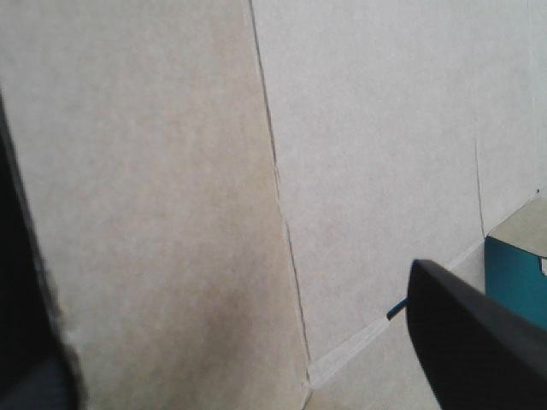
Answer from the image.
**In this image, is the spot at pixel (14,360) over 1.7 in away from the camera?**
Yes.

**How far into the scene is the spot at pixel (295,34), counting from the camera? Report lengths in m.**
The camera is 0.164 m from the spot at pixel (295,34).

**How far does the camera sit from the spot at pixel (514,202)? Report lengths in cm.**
The camera is 33.2 cm from the spot at pixel (514,202).

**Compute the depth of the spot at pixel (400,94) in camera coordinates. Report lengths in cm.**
That's 21.4 cm.

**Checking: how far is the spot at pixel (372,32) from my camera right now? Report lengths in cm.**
19.6 cm, roughly.

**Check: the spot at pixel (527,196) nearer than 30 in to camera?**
Yes.

